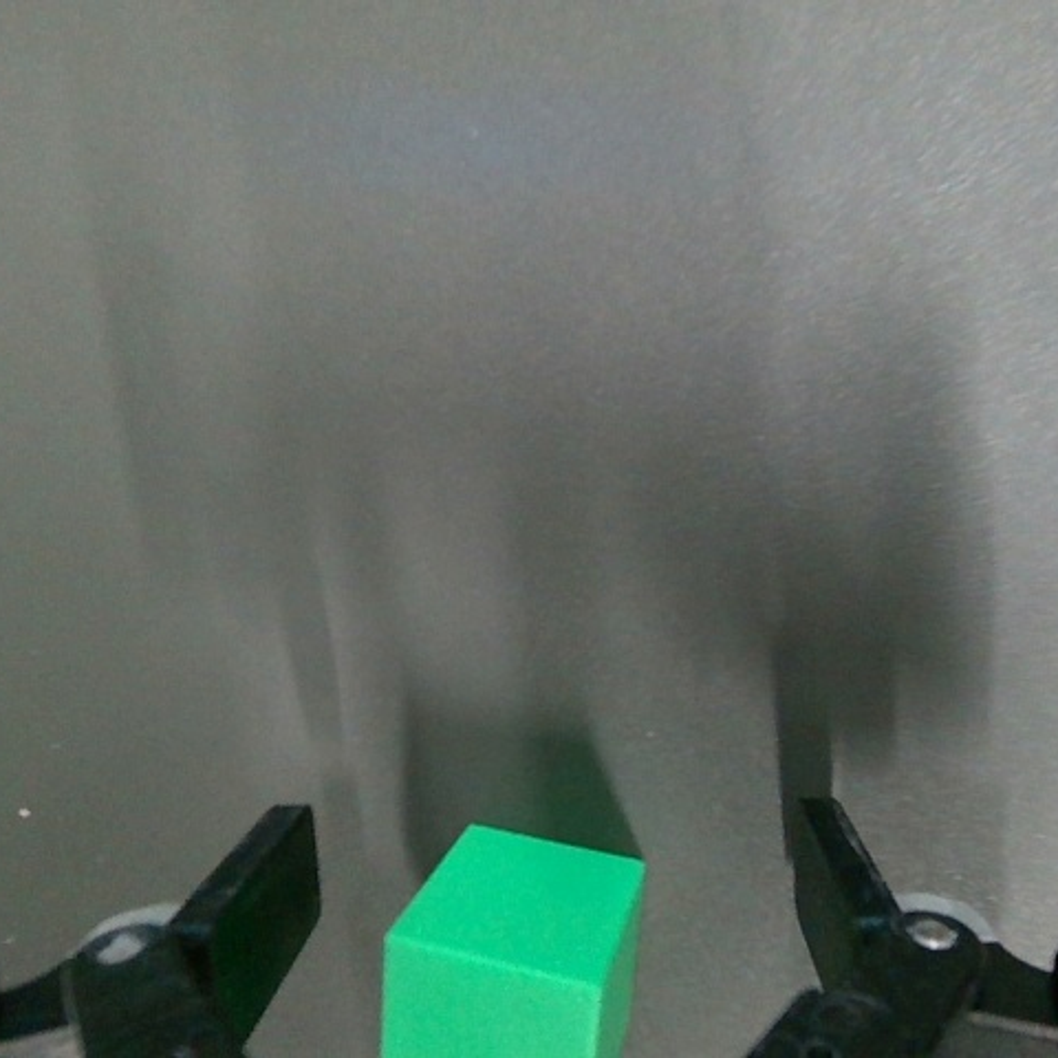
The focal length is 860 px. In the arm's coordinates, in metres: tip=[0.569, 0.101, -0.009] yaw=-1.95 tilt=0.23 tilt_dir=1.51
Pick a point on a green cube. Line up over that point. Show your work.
Green cube: at (514, 962)
Spot straight below the gripper: (559, 861)
Offset right in the picture ~ 0.004 m
Offset up in the picture ~ 0.005 m (as if seen from straight overhead; perspective puts the point's pixel below the landing spot)
Picture right, in the arm's axes = (cos(yaw), sin(yaw)) = (cos(-1.95), sin(-1.95)) = (-0.370, -0.929)
Picture up, in the arm's axes = (-sin(yaw), cos(yaw)) = (0.929, -0.370)
Move = offset right * picture right + offset up * picture up = 0.004 * (-0.370, -0.929) + 0.005 * (0.929, -0.370) = (0.003, -0.006) m
Target = tip + move = (0.569, 0.101) + (0.003, -0.006) = (0.572, 0.095) m
Distance to move = sqrt(0.003**2 + (-0.006)**2) = 0.007 m
Already lined up (within 0.02 m)? 0.007 < 0.02, so yes
